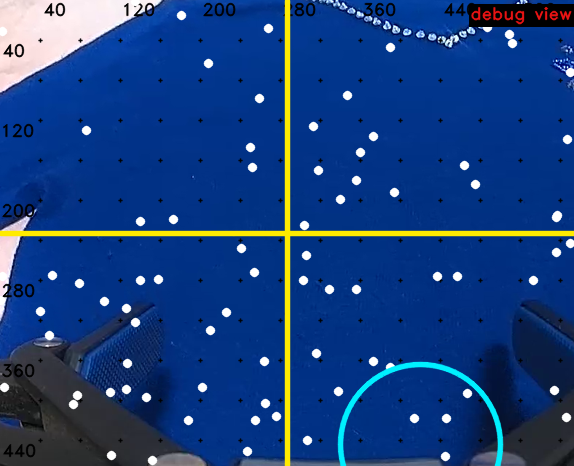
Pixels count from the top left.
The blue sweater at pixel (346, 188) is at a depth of 21.4 cm.
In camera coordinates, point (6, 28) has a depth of 41.5 cm.
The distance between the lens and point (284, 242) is 20.3 cm.
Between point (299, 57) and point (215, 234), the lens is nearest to point (215, 234).
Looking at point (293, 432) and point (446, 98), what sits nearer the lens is point (293, 432).
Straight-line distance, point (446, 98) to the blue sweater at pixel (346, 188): 6.8 cm.
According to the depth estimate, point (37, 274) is 21.8 cm from the camera.
